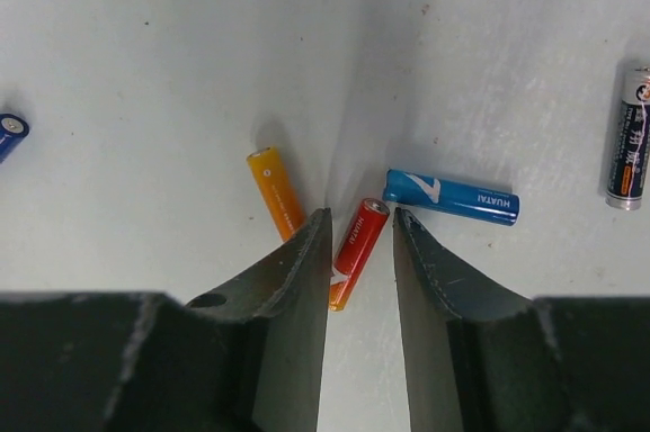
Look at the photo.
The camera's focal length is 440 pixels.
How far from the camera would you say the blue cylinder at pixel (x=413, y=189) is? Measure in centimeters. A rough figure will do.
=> Around 14 cm.
